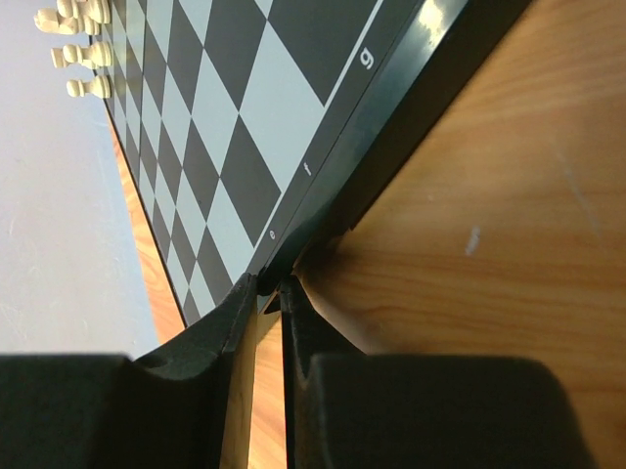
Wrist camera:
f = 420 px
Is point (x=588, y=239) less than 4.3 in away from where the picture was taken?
yes

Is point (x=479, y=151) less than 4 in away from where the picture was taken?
yes

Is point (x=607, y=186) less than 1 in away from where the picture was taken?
no

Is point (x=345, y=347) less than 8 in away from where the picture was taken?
yes

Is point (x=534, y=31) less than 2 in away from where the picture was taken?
no

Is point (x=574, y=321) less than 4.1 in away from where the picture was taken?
yes

